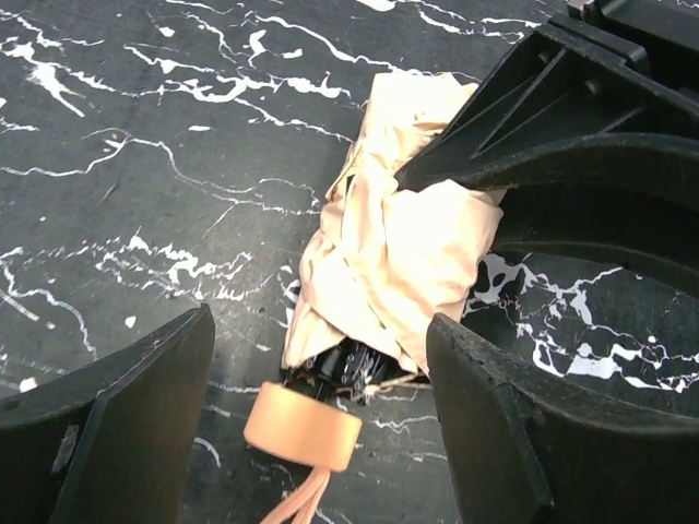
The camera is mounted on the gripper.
For the small tan handle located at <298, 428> versus the tan fabric located at <398, 246> in the camera frame, the vertical direction is down.
The sideways direction that takes the gripper toward the tan fabric located at <398, 246> is right.
